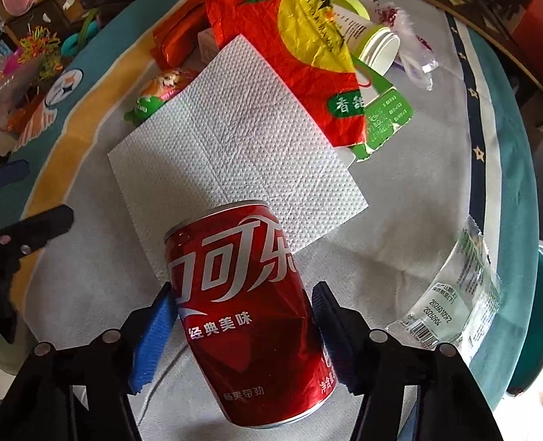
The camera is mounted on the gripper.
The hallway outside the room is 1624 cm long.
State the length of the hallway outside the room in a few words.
1624 cm
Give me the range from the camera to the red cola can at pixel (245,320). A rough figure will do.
Roughly 9 centimetres.
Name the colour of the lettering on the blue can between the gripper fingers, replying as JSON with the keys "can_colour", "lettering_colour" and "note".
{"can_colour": "red", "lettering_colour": "white", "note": "The can is red, not blue."}
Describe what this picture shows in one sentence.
A black gripper is at a red cola can on a grey cloth with coloured borders, with a white paper towel and assorted colourful packets around it.
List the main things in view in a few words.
Red can, white paper towel, wrappers, black gripper fingers
